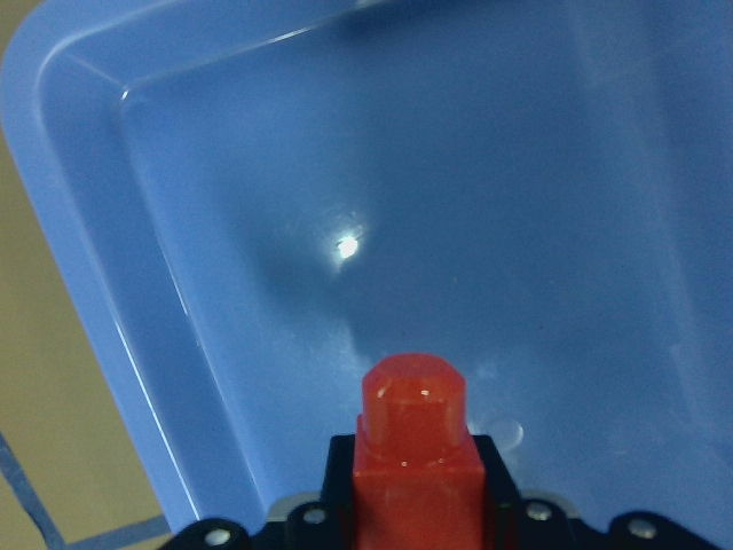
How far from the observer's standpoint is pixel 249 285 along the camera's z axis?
21.0 cm

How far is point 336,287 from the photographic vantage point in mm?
209

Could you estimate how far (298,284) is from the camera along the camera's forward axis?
209 mm

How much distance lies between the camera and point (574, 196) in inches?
7.79

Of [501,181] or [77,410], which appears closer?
[501,181]

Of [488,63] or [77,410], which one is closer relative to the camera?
[488,63]

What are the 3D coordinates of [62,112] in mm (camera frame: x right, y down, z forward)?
(-102, -55, 176)

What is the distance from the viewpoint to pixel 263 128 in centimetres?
19.6

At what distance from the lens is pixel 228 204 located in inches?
7.99

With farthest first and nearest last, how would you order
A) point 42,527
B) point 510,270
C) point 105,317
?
point 42,527, point 510,270, point 105,317

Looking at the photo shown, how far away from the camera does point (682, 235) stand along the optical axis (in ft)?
0.653

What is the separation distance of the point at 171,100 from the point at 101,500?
17.4 centimetres

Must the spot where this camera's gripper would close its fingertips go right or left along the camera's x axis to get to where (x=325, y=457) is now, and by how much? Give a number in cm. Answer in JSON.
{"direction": "left", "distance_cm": 3.1}

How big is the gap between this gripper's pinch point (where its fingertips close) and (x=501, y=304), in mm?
77

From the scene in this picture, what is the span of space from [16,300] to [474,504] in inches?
7.72

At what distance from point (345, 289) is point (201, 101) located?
0.088m

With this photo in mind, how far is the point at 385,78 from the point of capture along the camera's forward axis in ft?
0.626

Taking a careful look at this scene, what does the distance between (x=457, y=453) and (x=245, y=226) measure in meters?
0.121

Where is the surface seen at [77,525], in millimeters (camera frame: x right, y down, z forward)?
(-131, 111, 237)

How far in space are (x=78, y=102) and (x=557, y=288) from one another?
0.185 m

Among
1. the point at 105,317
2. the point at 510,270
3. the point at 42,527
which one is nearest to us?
the point at 105,317

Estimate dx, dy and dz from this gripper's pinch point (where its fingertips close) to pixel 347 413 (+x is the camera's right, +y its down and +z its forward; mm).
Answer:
(-22, -1, 60)

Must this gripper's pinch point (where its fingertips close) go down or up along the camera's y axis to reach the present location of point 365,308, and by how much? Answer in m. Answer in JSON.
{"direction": "up", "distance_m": 0.045}

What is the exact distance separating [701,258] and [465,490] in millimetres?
143

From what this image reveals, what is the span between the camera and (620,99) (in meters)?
0.190

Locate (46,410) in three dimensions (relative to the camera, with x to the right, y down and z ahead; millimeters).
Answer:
(-137, 57, 225)
